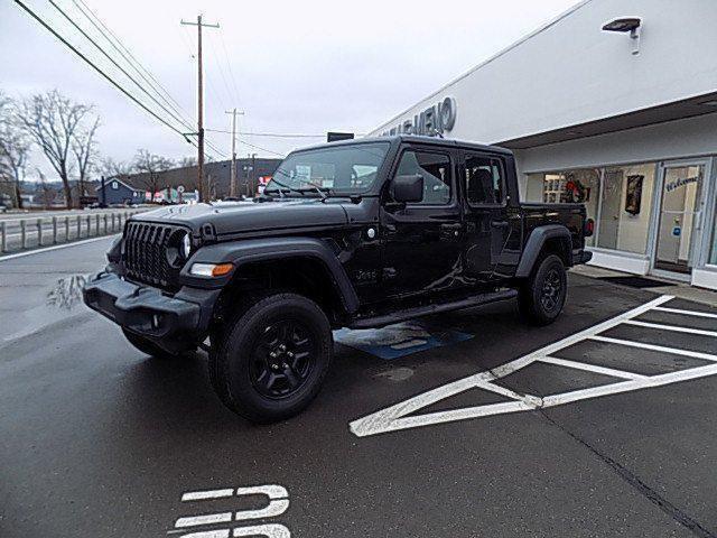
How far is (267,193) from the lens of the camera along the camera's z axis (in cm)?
466

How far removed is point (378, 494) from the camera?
253 cm

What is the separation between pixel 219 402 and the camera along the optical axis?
11.9 feet

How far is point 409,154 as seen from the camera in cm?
417

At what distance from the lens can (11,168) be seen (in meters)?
54.2

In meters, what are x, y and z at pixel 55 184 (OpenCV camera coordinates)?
(-44.32, -12.37, 71.25)

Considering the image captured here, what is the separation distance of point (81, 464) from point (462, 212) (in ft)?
11.5

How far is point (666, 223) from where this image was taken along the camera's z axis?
9508 mm

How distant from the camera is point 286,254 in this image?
10.5 feet

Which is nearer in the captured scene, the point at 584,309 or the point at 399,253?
the point at 399,253

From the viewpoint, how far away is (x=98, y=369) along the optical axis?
4293mm

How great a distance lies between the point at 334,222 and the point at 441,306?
1.48 meters

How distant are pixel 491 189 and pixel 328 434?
9.92ft

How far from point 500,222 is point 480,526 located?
10.8 feet

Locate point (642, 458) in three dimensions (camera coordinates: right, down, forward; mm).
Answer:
(1688, 1129, 2896)

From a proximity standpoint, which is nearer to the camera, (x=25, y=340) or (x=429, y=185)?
(x=429, y=185)

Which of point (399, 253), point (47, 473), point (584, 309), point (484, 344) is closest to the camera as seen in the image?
point (47, 473)

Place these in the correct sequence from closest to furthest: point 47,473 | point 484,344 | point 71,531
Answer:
point 71,531, point 47,473, point 484,344

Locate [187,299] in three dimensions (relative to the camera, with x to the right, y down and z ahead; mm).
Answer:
(-1030, 186, 2938)

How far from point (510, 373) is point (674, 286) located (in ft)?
20.2

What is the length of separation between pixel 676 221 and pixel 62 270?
12132 mm

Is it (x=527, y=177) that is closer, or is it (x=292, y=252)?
(x=292, y=252)

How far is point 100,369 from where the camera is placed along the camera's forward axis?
14.1 ft
